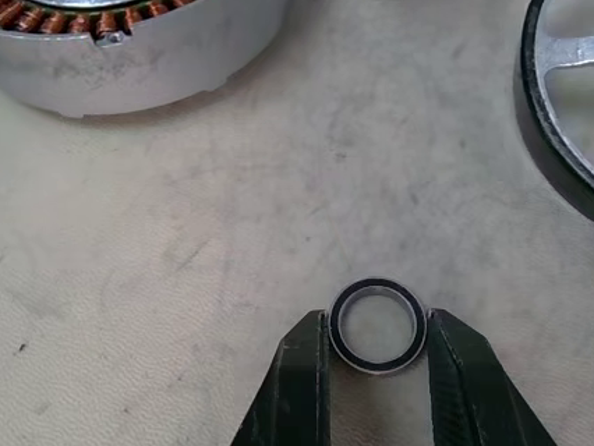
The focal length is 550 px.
[INFO] the surface at (587,336) z distance from camera: 10.4 cm.
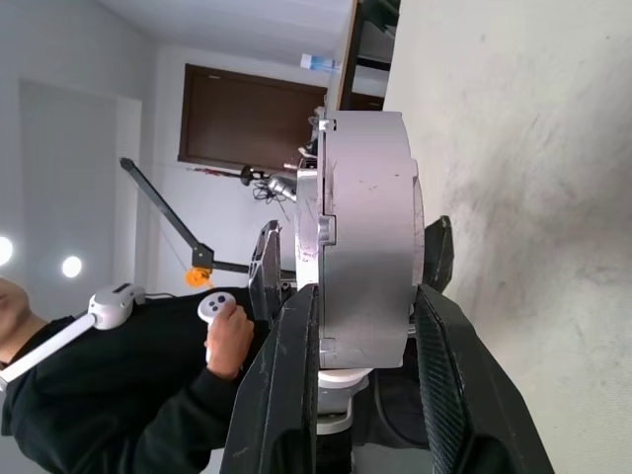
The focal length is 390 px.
[INFO] the surface at (572,65) z distance from camera: 20.1 cm.
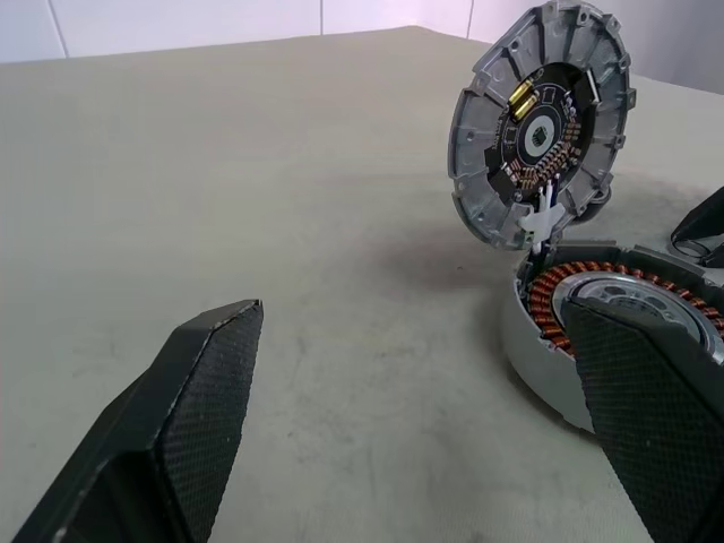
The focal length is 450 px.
[INFO] the surface at (503,79) z distance from camera: 14.3 cm.
